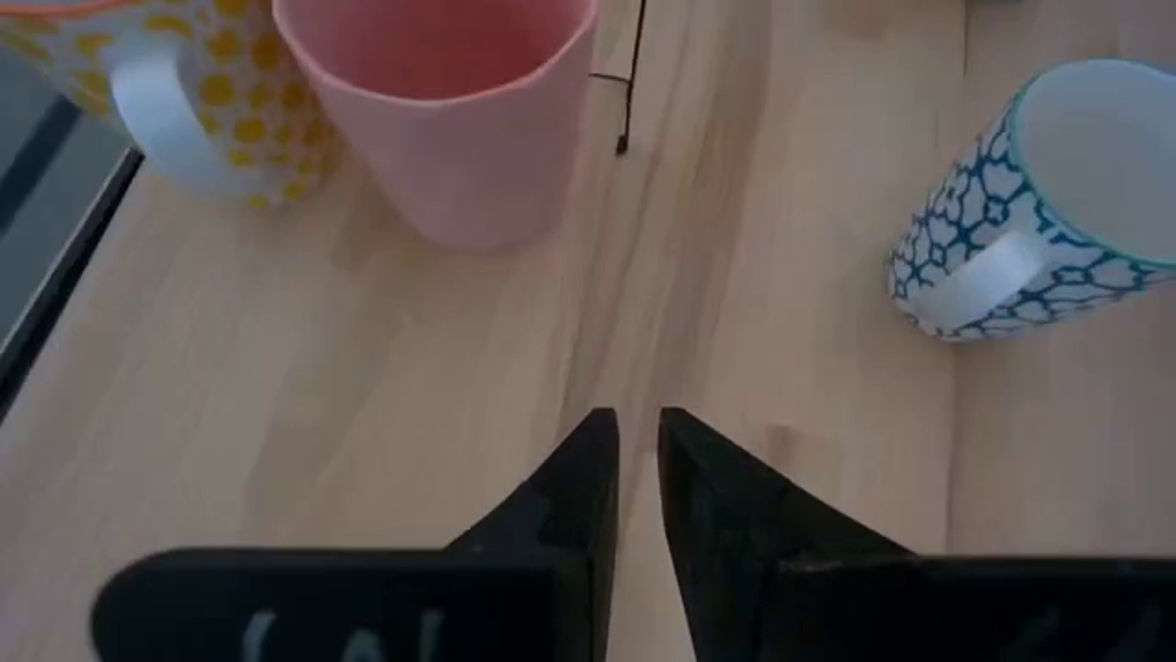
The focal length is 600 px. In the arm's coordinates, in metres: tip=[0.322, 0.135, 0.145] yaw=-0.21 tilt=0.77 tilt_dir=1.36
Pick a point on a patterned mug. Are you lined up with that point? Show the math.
Patterned mug: at (1039, 239)
Where the gripper would land, going straight down: (619, 533)
Gap right in the picture ≈ 0.139 m
Gap up in the picture ≈ 0.082 m
Picture right, in the arm's axes = (cos(yaw), sin(yaw)) = (cos(-0.21), sin(-0.21)) = (0.978, -0.208)
Picture up, in the arm's axes = (-sin(yaw), cos(yaw)) = (0.208, 0.978)
Move = gap right × picture right + gap up × picture up = 0.139 × (0.978, -0.208) + 0.082 × (0.208, 0.978) = (0.153, 0.051) m
New position = tip + move = (0.322, 0.135) + (0.153, 0.051) = (0.475, 0.186) m
Length of the move = √(0.153² + 0.051²) = 0.161 m
Lined up (within 0.02 m)? 0.161 ≥ 0.02, so no
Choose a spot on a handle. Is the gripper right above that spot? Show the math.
Handle: at (1002, 269)
Where the gripper would land, going straight down: (619, 533)
Gap right in the picture ≈ 0.129 m
Gap up in the picture ≈ 0.075 m
Picture right, in the arm's axes = (cos(yaw), sin(yaw)) = (cos(-0.21), sin(-0.21)) = (0.978, -0.208)
Picture up, in the arm's axes = (-sin(yaw), cos(yaw)) = (0.208, 0.978)
Move = gap right × picture right + gap up × picture up = 0.129 × (0.978, -0.208) + 0.075 × (0.208, 0.978) = (0.142, 0.047) m
New position = tip + move = (0.322, 0.135) + (0.142, 0.047) = (0.464, 0.182) m
Length of the move = √(0.142² + 0.047²) = 0.150 m
Lined up (within 0.02 m)? 0.150 ≥ 0.02, so no
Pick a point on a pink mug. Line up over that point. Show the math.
Pink mug: at (447, 76)
Where the gripper would land, going straight down: (619, 533)
Gap right in the picture ≈ -0.065 m
Gap up in the picture ≈ 0.158 m
Picture right, in the arm's axes = (cos(yaw), sin(yaw)) = (cos(-0.21), sin(-0.21)) = (0.978, -0.208)
Picture up, in the arm's axes = (-sin(yaw), cos(yaw)) = (0.208, 0.978)
Move = gap right × picture right + gap up × picture up = -0.065 × (0.978, -0.208) + 0.158 × (0.208, 0.978) = (-0.031, 0.168) m
New position = tip + move = (0.322, 0.135) + (-0.031, 0.168) = (0.291, 0.303) m
Length of the move = √((-0.031)² + 0.168²) = 0.171 m
Lined up already (within 0.02 m)? 0.171 ≥ 0.02, so no
